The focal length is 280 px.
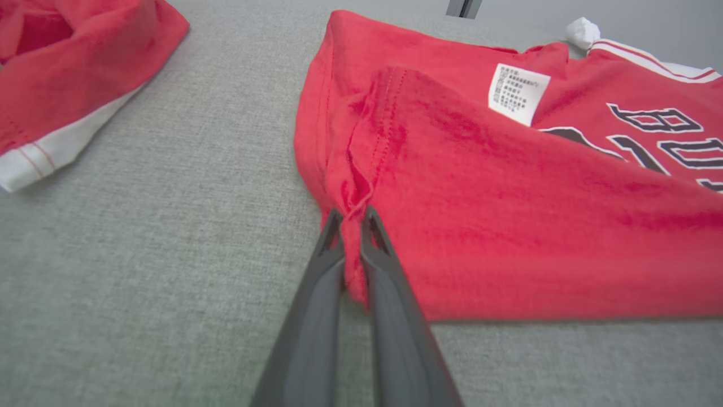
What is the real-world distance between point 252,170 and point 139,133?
0.07 meters

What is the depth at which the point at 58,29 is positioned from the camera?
0.462ft

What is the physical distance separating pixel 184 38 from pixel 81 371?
222 millimetres

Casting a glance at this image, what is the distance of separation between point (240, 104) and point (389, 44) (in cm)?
11.2

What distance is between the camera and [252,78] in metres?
0.18

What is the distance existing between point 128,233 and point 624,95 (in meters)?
0.32

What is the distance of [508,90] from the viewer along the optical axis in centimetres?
14.3

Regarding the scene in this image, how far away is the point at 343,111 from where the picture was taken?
14.8cm

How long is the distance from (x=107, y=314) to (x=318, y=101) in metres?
0.13

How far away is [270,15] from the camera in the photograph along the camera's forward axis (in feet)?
0.83

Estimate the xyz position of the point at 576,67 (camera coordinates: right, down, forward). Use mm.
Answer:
(174, -103, 215)

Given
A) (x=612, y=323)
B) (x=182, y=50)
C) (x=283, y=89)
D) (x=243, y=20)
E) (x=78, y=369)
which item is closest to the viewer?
(x=78, y=369)

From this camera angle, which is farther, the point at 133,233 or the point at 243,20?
the point at 243,20

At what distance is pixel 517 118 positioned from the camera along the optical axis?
14.1 cm

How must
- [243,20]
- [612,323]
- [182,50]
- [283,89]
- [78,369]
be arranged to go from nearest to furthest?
[78,369] → [612,323] → [283,89] → [182,50] → [243,20]

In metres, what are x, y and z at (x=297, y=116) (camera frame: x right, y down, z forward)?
(-0.034, -0.043, 0.151)

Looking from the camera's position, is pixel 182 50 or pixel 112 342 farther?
pixel 182 50

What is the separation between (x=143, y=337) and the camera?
0.297 feet

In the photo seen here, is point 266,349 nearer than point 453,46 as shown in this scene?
Yes

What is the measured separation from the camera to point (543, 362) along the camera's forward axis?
3.84 inches

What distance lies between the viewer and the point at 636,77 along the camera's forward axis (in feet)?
0.67

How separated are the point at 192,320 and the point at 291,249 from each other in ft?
0.14

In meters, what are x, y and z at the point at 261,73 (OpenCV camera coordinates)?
(-0.066, -0.081, 0.183)
